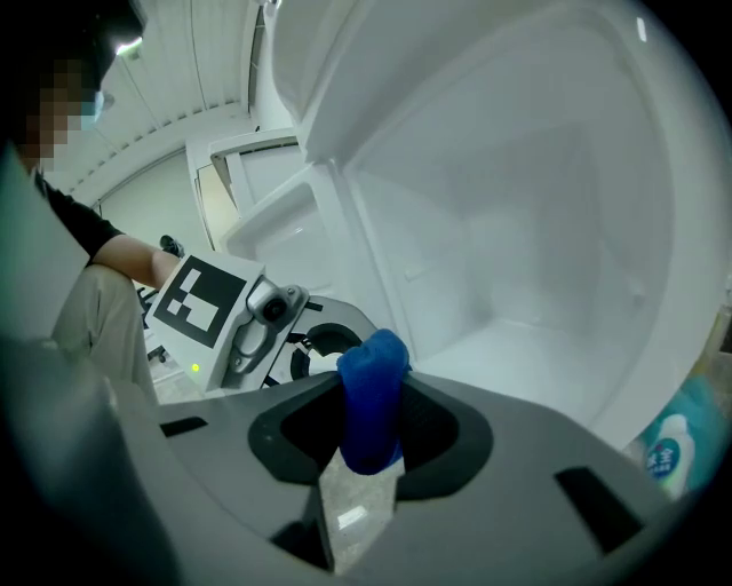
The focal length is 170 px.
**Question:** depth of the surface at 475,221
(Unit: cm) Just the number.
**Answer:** 23.5

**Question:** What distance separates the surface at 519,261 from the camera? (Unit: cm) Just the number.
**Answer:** 20.4

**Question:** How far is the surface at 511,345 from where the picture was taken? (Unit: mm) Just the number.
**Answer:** 213

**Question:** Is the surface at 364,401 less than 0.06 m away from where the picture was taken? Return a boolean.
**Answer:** False

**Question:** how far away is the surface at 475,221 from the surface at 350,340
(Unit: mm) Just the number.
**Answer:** 253

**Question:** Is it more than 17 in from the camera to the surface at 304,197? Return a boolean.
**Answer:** False

